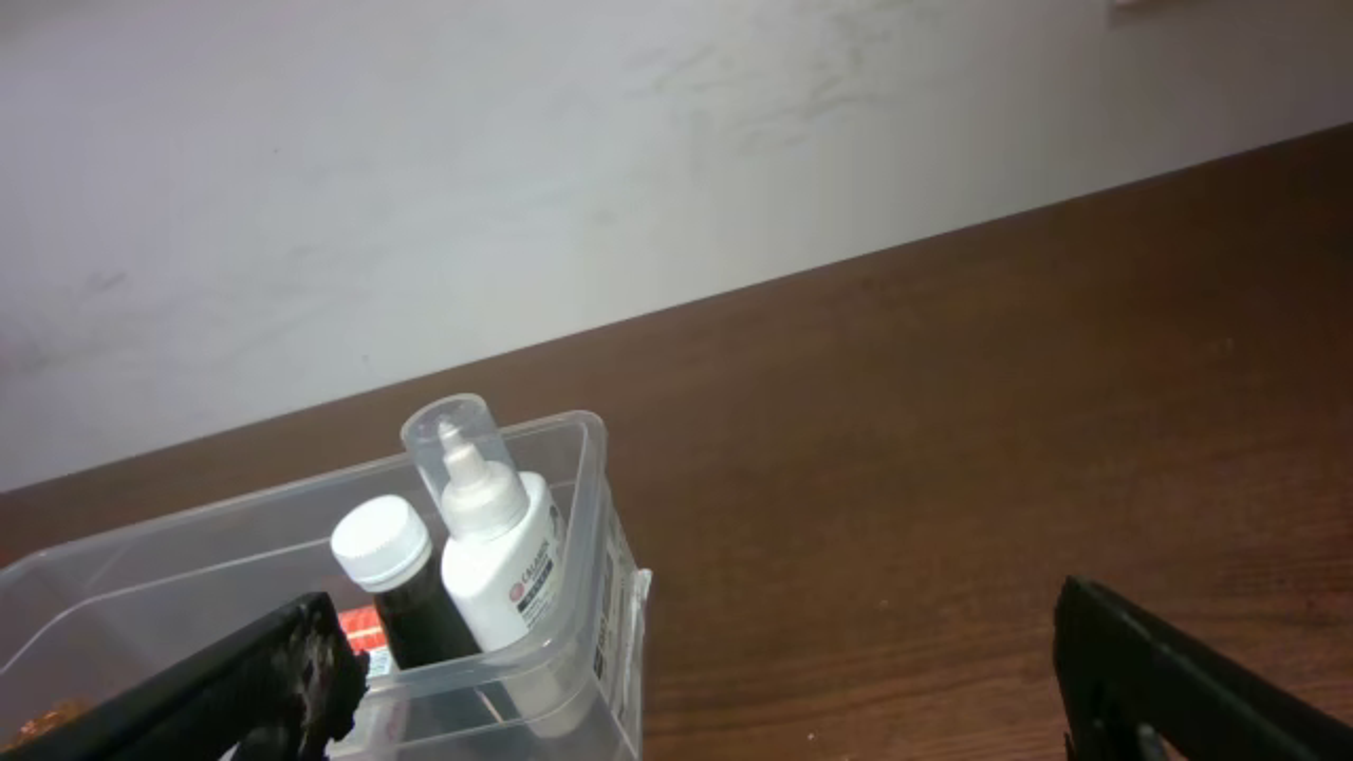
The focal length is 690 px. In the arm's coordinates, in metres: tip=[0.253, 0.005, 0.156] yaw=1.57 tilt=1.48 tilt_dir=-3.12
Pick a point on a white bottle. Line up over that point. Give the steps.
White bottle: pixel (497, 554)
Where the gripper would land: below the image
Gap right in the image ≈ -0.084 m
Gap up in the image ≈ 0.110 m
Image right, in the arm's axes = (cos(yaw), sin(yaw)) = (cos(1.57), sin(1.57)) = (0.001, 1.000)
Image up, in the arm's axes = (-sin(yaw), cos(yaw)) = (-1.000, 0.001)
Move = gap right × image right + gap up × image up = -0.084 × (0.001, 1.000) + 0.110 × (-1.000, 0.001) = (-0.110, -0.084) m
New position = tip + move = (0.253, 0.005) + (-0.110, -0.084) = (0.143, -0.079) m
Distance to move = √((-0.110)² + (-0.084)²) = 0.138 m
Lined up before moving (within 0.02 m)? 0.138 ≥ 0.02, so no
